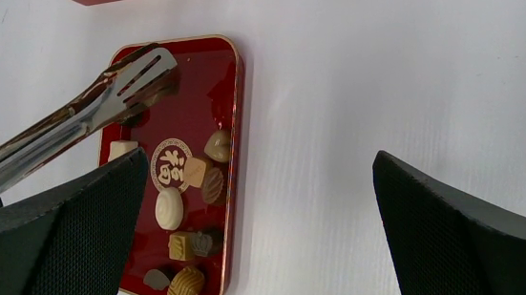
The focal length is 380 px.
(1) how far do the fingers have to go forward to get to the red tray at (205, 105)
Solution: approx. 14.6 cm
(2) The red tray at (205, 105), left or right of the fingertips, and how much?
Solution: 5.4 cm left
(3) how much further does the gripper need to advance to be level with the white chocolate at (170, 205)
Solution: approx. 7.1 cm
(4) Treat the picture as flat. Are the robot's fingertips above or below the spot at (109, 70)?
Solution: below
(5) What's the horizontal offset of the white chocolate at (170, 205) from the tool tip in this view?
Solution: 8.4 cm left
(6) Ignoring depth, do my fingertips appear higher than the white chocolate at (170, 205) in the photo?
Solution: yes
